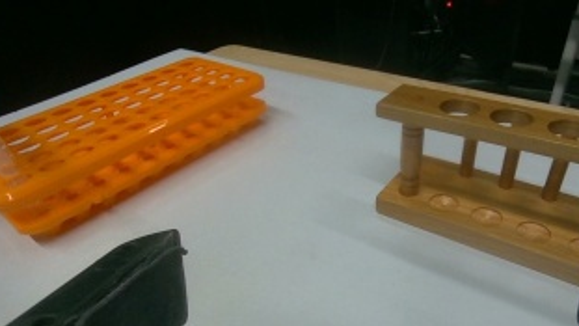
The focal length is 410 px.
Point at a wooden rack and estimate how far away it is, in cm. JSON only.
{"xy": [522, 220], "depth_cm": 25.9}
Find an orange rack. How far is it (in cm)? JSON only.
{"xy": [103, 144], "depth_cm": 31.6}
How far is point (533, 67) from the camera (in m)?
2.022
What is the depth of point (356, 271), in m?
0.257
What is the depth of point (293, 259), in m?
0.268
